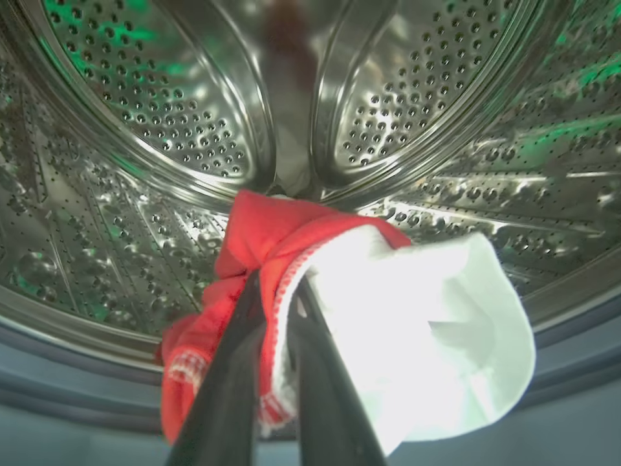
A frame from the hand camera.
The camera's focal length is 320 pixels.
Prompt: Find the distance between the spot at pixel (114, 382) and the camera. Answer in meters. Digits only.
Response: 0.173

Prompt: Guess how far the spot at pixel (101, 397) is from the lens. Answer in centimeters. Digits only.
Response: 16.5

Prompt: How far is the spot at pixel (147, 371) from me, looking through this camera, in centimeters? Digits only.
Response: 18.4

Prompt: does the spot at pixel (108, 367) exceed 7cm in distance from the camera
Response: yes

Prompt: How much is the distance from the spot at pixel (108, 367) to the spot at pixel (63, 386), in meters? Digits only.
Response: 0.024

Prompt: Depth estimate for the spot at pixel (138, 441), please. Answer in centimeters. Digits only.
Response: 15.9

